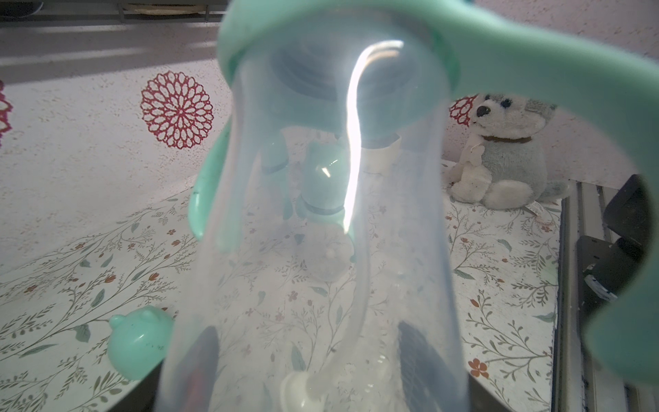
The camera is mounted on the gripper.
- nearest pick (the surface at [505, 380], the surface at [139, 395]): The surface at [139, 395]
- nearest pick (the surface at [59, 322], the surface at [72, 259]): The surface at [59, 322]
- nearest pick (the surface at [120, 388], the surface at [147, 280]): The surface at [120, 388]
- the surface at [497, 194] depth: 43 cm
- straight-line distance the surface at [505, 380] to the surface at [72, 259]: 68 cm
